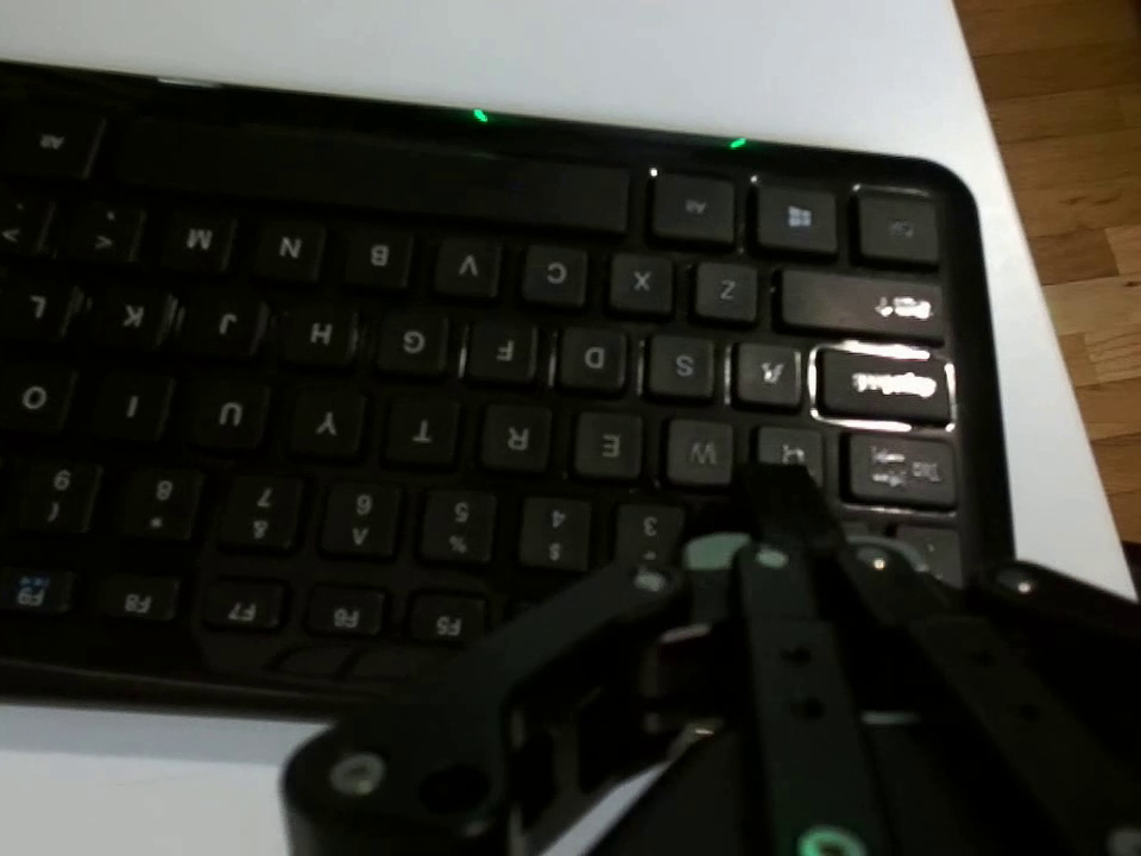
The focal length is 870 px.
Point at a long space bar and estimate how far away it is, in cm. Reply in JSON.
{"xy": [259, 164], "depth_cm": 19.4}
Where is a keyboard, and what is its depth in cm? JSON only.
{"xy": [317, 364], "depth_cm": 17.9}
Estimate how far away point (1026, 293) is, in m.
0.22
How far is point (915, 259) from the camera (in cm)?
19.8
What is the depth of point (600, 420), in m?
0.18
